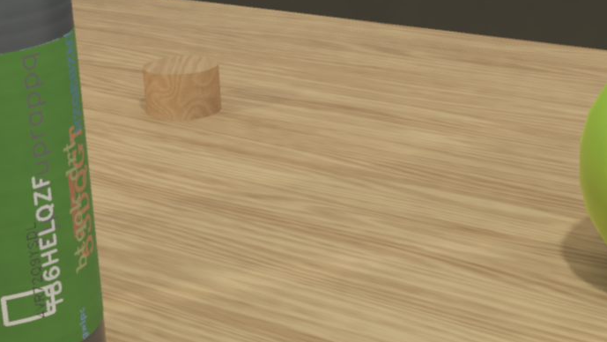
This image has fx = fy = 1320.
I want to know how far the surface at [108, 278] is from the cylinder at [181, 87].
[A] 6.6 inches
[B] 24.8 inches
[C] 16.0 inches
[D] 10.3 inches
[A]
depth check: the surface at [24, 225] beyond the cylinder at [181, 87]?
[A] Yes
[B] No
[B]
Which is further off, the surface at [172, 324] or the surface at [169, 180]?
[A] the surface at [169, 180]
[B] the surface at [172, 324]
[A]
Distance of the surface at [108, 278] from the lens?
[A] 7.2 inches
[B] 3.3 inches
[C] 34.8 inches
[D] 15.8 inches
[D]
I'm wondering how far the surface at [341, 108] is from the surface at [169, 180].
[A] 8.7 inches
[B] 17.9 inches
[C] 2.1 inches
[D] 4.2 inches
[D]
Range to the surface at [218, 226]?
[A] 7.8 inches
[B] 17.3 inches
[C] 11.6 inches
[B]
What's the distance from my viewpoint to the surface at [341, 108]?
[A] 22.3 inches
[B] 8.0 inches
[C] 13.4 inches
[A]
i need the depth for the surface at [188, 262]
[A] 10.2 inches
[B] 16.2 inches
[B]
